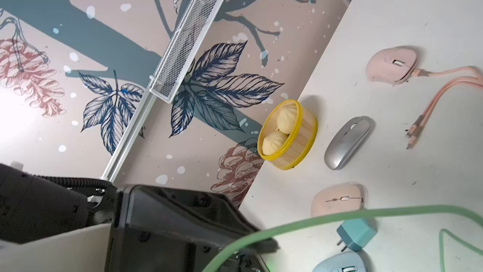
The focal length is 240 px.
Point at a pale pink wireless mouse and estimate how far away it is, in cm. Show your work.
Position in the image: (389, 67)
Edge pixels: (369, 60), (412, 69)
Apparent size = √((412 - 369)² + (69 - 60)²) = 44 px
Real size ≈ 8.5 cm
Depth = focal length · real size / apparent size = 240 · 8.5 / 44 = 46.4 cm
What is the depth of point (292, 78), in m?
0.78
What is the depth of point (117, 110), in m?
0.63
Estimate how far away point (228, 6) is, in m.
0.66
